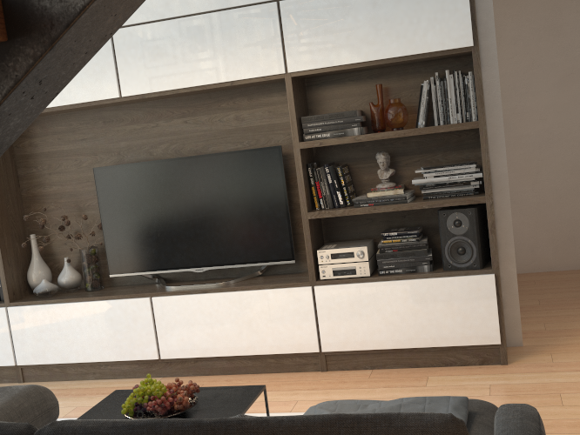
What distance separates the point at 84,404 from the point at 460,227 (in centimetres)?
232

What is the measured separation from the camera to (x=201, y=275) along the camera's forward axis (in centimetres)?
486

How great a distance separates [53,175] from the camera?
198 inches

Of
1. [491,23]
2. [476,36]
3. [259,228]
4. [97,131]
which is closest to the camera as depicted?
[476,36]

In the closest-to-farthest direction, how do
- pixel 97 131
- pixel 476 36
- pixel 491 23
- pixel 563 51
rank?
pixel 476 36, pixel 491 23, pixel 97 131, pixel 563 51

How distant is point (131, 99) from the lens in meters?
4.47

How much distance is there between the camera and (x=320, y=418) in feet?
3.45

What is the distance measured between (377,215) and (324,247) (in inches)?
15.0

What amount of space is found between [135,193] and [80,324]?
878 millimetres

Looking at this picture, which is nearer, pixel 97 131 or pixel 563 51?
pixel 97 131

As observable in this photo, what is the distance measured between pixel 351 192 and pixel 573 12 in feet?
9.17

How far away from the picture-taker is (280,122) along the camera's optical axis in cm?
459

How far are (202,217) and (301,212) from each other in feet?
2.26

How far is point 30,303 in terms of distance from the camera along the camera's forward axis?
4.84 m

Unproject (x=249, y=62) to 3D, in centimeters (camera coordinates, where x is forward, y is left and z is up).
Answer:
(425, 22, 85)

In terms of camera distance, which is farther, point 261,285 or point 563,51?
point 563,51

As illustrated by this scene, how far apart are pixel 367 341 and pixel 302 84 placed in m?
1.51

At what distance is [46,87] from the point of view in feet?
3.00

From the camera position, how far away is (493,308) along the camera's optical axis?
13.4 feet

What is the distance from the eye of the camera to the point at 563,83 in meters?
6.05

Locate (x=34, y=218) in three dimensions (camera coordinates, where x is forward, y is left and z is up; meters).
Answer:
(5.11, 1.69, -0.01)

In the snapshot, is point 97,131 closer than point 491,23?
No

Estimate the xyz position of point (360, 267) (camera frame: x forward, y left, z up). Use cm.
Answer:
(429, -39, -28)
